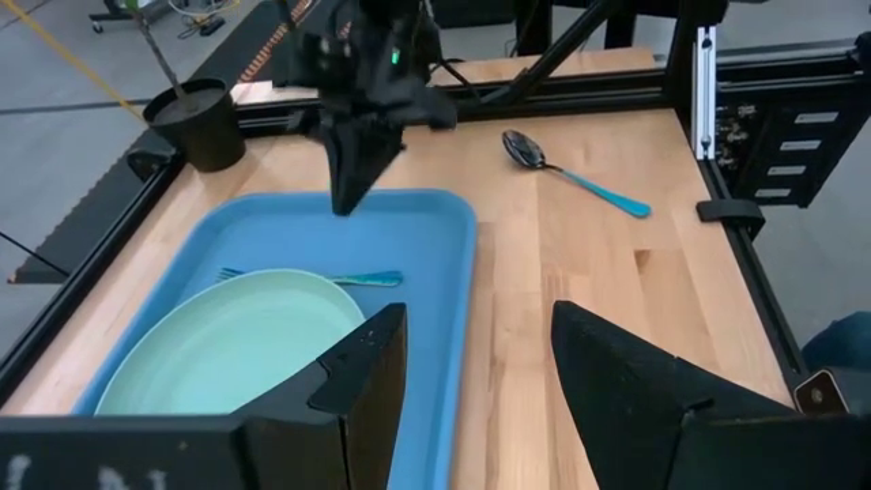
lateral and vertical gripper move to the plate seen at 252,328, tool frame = left 0.20 metres, down 0.17 metres
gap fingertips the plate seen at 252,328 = 0.40 metres
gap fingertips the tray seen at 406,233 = 0.40 metres
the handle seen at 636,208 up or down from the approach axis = down
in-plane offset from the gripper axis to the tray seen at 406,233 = left 0.05 metres, down 0.10 metres
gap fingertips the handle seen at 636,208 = 0.42 metres
